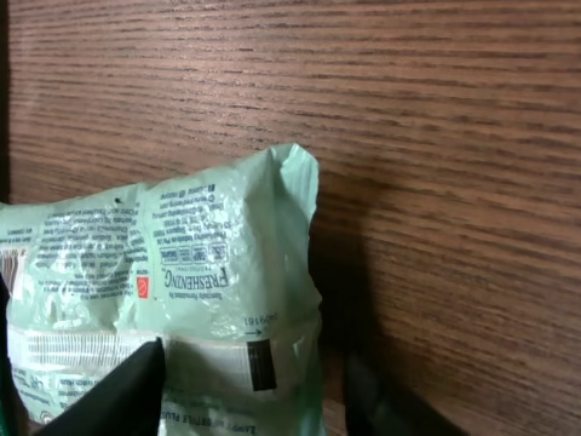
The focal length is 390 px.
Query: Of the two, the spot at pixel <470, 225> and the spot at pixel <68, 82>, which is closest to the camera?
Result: The spot at pixel <470, 225>.
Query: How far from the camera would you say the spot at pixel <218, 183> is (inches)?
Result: Approx. 3.1 in.
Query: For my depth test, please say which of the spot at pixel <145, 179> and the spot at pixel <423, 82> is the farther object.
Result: The spot at pixel <145, 179>.
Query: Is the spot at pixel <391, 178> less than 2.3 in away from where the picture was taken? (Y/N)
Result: N.
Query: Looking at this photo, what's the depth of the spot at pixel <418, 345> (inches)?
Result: Approx. 3.9 in.
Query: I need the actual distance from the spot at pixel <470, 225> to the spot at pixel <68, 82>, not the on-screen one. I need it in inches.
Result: Approx. 5.3 in.
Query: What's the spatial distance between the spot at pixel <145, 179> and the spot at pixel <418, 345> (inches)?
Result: Approx. 3.7 in.
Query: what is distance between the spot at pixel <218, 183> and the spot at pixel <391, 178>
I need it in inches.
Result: Approx. 1.6 in.
